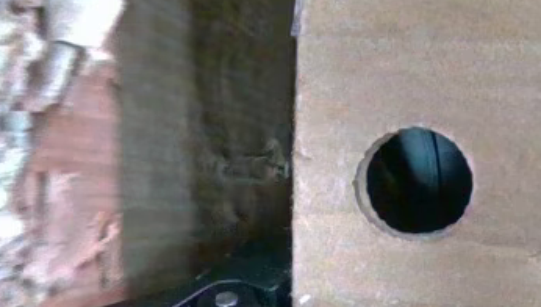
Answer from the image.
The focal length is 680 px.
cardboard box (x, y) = <435, 46>
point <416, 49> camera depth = 4.8 inches
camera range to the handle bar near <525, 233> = not visible
